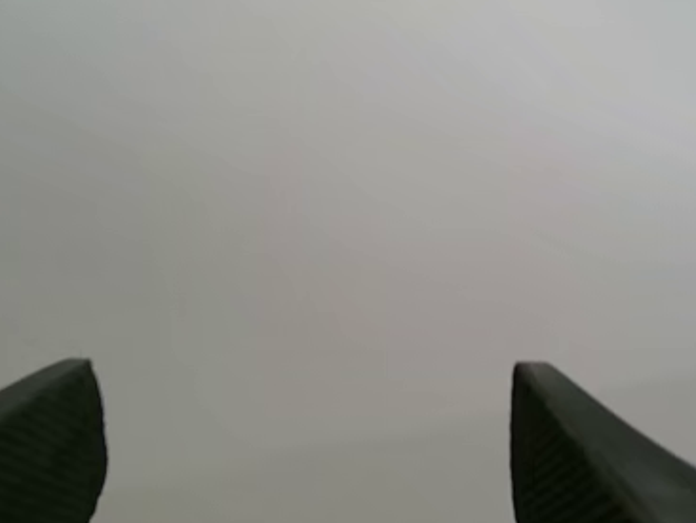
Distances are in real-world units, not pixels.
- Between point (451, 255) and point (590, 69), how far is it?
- Roughly 11.5cm in a straight line.
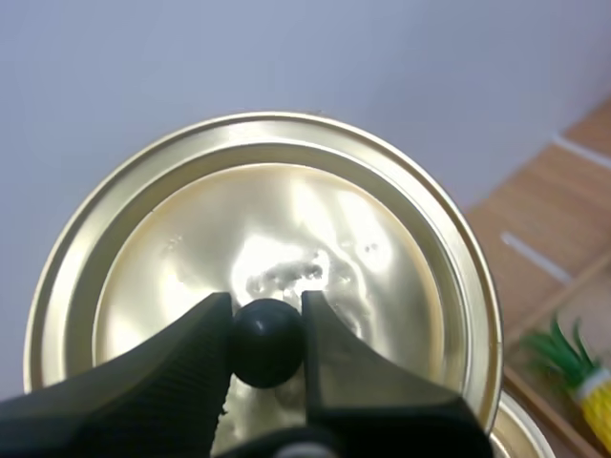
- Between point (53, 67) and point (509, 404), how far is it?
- Roughly 38.1cm in a straight line.
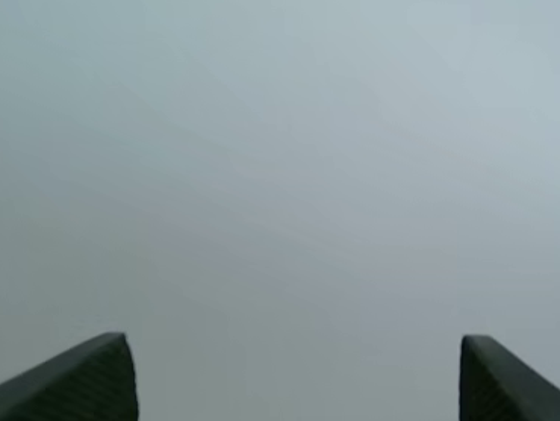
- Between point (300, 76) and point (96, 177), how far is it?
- Roughly 14.2cm in a straight line.
